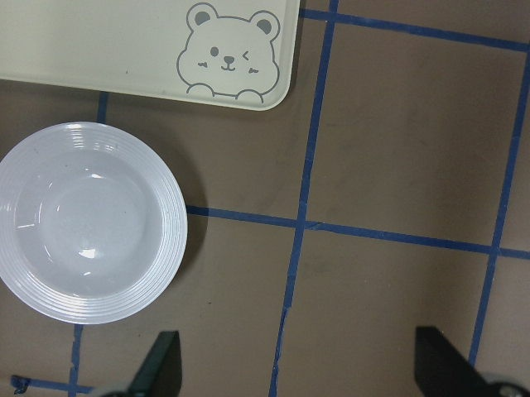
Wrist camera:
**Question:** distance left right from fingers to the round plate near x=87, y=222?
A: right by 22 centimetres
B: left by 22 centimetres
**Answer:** B: left by 22 centimetres

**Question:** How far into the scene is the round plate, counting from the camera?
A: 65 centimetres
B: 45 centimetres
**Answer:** B: 45 centimetres

